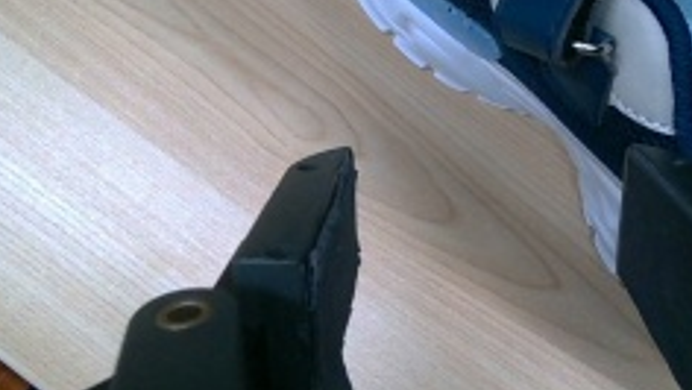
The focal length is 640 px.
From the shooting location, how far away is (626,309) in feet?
0.638

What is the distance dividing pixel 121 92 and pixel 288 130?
0.058 meters

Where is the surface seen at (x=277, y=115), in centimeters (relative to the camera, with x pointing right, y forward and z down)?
(-2.2, 21.5, -2.6)

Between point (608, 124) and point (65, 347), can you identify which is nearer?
point (608, 124)

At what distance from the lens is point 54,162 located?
224 millimetres

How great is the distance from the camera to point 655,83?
11.3 centimetres

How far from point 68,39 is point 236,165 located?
0.238 feet

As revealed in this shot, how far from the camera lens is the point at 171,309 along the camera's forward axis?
73 mm

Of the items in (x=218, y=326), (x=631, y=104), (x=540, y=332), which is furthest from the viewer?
(x=540, y=332)

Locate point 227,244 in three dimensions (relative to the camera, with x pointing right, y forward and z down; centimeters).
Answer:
(-3.7, 21.4, 1.6)

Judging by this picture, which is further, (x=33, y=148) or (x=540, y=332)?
(x=33, y=148)

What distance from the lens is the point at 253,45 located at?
0.217 meters

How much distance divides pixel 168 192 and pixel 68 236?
3.5cm

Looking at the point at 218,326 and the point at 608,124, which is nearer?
the point at 218,326

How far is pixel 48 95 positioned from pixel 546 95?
0.546 ft

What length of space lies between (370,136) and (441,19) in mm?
51

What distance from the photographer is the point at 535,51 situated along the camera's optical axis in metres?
0.120

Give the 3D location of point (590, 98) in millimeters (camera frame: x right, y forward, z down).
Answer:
(52, 128, -20)

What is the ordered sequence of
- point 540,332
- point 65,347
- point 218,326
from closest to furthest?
1. point 218,326
2. point 540,332
3. point 65,347

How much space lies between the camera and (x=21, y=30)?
229 millimetres

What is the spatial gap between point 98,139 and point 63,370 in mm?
74

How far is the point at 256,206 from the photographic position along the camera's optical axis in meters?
0.214

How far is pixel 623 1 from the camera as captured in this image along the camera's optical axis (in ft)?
0.373
